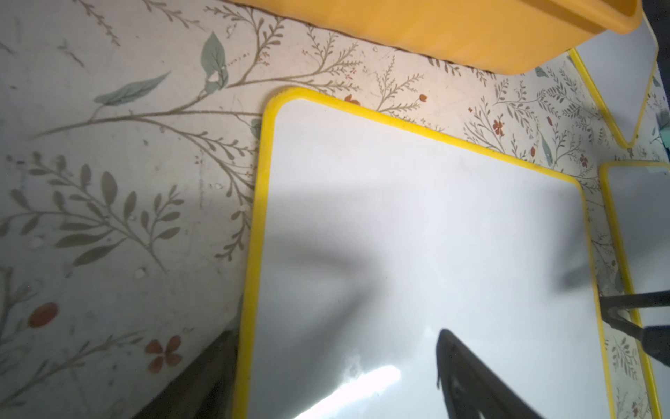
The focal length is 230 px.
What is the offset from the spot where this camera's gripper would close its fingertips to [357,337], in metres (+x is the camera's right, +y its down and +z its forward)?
(0.011, 0.009, 0.022)

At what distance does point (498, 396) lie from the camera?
6.3cm

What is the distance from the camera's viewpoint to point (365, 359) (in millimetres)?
118

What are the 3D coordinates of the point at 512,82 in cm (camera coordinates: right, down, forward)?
(15.8, -10.6, 20.9)

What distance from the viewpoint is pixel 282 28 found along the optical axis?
0.415 feet

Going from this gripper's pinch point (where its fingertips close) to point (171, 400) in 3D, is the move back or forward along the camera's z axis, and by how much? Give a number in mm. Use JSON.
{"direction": "back", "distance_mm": 33}

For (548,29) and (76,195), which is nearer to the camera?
(76,195)

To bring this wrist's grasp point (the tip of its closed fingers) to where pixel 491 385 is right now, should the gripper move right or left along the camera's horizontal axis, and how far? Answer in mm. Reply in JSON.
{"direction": "right", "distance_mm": 44}

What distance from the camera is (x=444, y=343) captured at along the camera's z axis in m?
0.09

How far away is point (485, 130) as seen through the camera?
0.603 feet

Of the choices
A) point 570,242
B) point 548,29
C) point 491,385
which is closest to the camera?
point 491,385

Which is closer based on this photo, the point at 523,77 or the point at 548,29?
the point at 548,29

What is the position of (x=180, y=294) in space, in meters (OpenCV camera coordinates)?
(-0.061, 0.032, 0.093)

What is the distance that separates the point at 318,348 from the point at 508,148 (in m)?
0.20

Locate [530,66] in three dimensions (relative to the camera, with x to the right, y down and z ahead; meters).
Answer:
(0.151, -0.103, 0.181)

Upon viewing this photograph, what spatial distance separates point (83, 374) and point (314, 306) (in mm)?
83

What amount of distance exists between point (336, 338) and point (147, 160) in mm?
110

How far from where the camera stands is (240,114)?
0.365 ft

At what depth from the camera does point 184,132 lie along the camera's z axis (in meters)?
0.10

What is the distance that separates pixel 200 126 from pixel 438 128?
14.4cm

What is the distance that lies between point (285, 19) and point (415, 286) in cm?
15.5

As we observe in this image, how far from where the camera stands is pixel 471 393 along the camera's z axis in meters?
0.07

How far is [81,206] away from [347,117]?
11.9 cm

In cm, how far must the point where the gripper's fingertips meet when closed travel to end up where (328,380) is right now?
2.8

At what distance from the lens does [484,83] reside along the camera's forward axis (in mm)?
193

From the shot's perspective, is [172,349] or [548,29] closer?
[172,349]

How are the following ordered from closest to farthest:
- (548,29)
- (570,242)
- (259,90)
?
(259,90), (548,29), (570,242)
